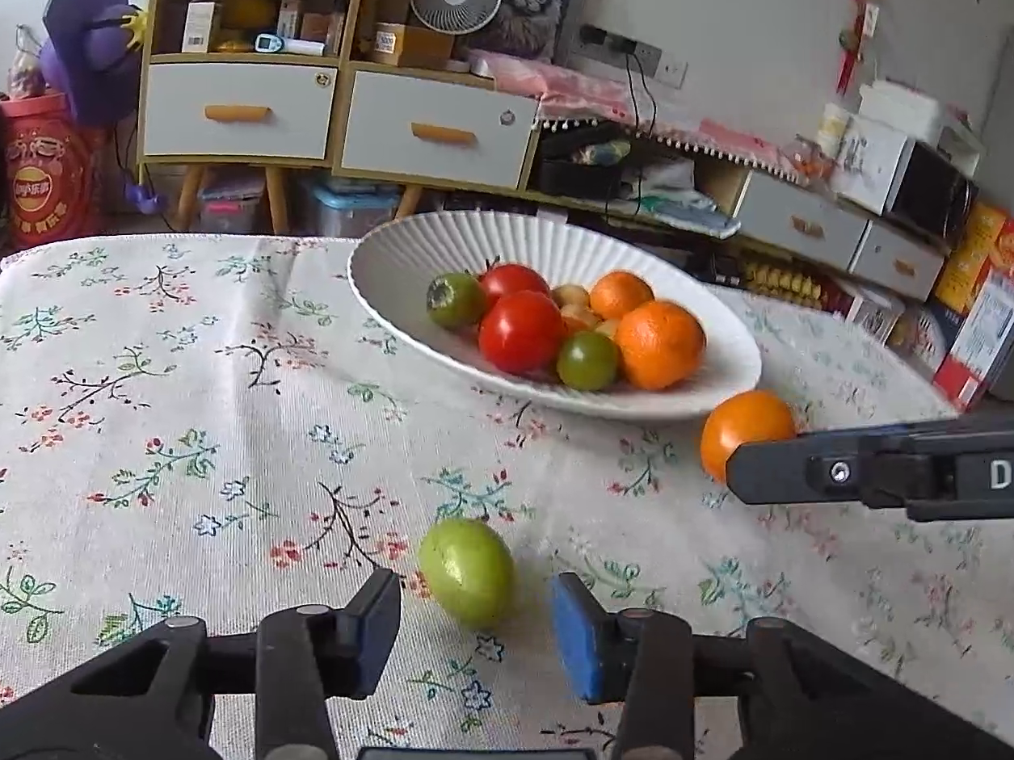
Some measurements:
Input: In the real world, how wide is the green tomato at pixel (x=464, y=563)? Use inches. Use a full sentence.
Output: The breadth of the green tomato at pixel (x=464, y=563) is about 1.3 inches.
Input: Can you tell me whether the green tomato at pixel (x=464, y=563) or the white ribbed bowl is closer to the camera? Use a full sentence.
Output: Comparing the green tomato at pixel (x=464, y=563) and the white ribbed bowl, the smaller distance from the camera belongs to the green tomato.
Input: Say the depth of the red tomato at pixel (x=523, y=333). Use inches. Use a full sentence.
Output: The red tomato at pixel (x=523, y=333) has a depth from the camera of 9.7 inches.
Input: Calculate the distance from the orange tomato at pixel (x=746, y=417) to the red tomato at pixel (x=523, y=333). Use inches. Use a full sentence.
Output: In the real scene, the orange tomato at pixel (x=746, y=417) and the red tomato at pixel (x=523, y=333) are separated by 4.1 inches, point to point.
